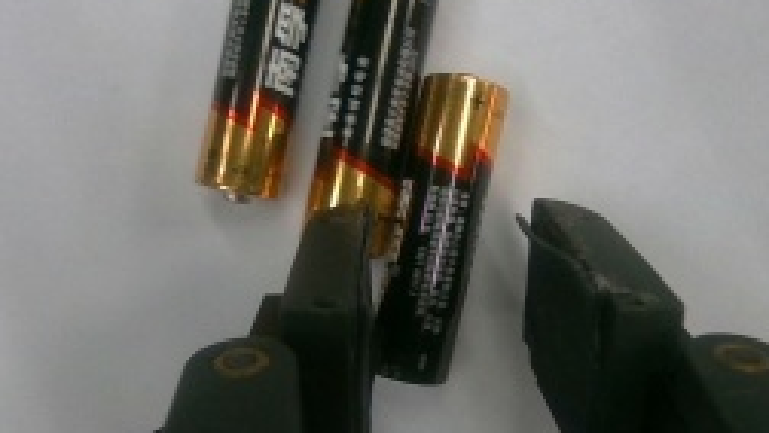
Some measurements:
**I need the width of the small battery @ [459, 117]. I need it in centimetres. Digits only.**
1.2

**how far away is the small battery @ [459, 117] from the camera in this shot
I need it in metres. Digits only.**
0.107

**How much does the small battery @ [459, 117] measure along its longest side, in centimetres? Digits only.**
5.1

